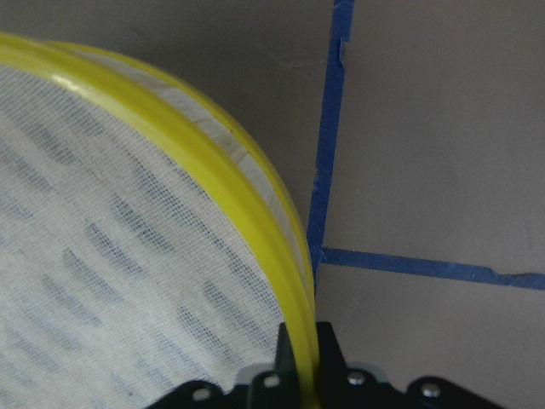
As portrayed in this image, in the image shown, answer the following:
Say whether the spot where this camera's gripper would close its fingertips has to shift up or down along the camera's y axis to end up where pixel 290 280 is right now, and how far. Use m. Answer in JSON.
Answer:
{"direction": "up", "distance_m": 0.035}

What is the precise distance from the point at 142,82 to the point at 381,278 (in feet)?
0.579

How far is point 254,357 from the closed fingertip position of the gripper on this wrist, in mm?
21

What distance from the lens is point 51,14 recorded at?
0.704ft

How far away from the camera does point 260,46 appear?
0.686 feet

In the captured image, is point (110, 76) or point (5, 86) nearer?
point (110, 76)

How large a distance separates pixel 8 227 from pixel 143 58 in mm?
111

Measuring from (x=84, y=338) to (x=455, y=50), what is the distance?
22.5cm

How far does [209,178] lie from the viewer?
0.106 meters

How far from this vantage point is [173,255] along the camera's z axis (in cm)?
15.5

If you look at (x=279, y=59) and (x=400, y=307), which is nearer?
(x=279, y=59)

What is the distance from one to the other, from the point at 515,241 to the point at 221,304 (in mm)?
171

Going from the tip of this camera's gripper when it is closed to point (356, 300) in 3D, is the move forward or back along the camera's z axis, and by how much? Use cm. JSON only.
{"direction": "forward", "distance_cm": 8.0}

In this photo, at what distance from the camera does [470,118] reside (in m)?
0.209

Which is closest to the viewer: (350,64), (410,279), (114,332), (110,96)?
(110,96)

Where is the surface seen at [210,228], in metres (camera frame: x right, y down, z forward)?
(-0.024, 0.009, 0.148)

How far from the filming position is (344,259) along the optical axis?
0.234 metres

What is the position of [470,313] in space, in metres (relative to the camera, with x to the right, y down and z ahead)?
(0.117, 0.065, 0.236)

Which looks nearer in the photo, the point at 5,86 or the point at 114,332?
the point at 5,86

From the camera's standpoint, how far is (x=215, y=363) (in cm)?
17.0

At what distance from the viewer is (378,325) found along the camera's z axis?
0.243 m

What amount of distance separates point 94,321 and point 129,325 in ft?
0.052

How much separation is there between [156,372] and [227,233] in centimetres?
7.9

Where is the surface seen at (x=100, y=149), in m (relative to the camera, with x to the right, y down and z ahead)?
(-0.064, -0.020, 0.146)

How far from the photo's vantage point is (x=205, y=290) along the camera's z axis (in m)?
0.158

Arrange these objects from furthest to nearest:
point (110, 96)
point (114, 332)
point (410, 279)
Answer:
point (410, 279) → point (114, 332) → point (110, 96)

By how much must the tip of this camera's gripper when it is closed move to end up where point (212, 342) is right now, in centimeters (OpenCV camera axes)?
(-3.8, 0.0, 0.6)
